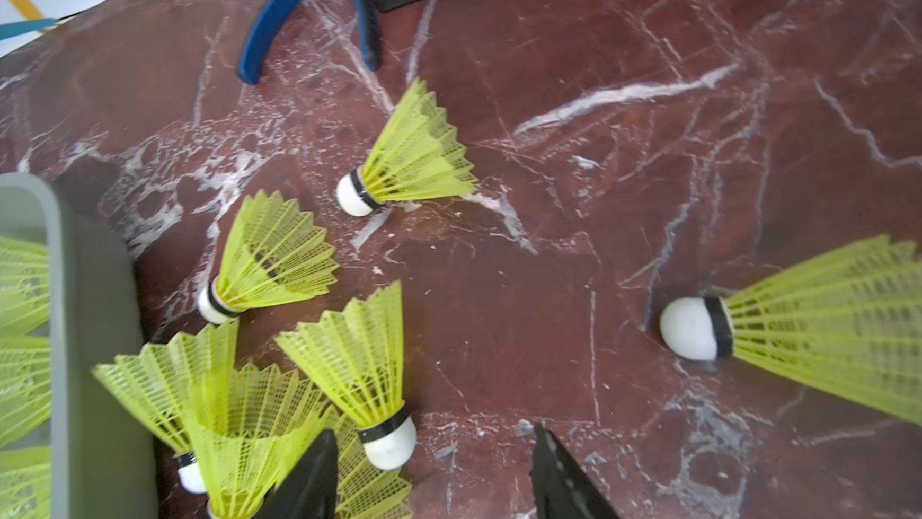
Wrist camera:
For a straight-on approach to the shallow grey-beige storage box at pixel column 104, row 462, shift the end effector sixteen centimetres to the left and eight centimetres down.
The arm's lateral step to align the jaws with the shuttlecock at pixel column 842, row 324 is fourteen centimetres to the right.
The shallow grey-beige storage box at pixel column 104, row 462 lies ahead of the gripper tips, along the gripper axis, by five centimetres.
